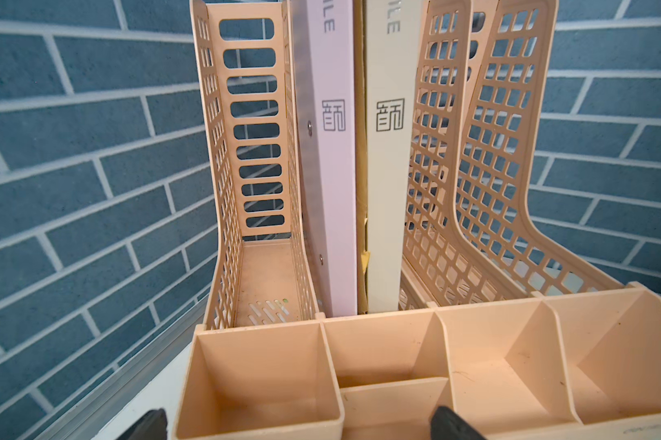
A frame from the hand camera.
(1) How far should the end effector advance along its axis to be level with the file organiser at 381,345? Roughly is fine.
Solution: approximately 8 centimeters
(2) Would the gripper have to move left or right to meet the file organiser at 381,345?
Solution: right
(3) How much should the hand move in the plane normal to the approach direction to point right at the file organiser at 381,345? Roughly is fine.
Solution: 6 centimeters right, 5 centimeters down
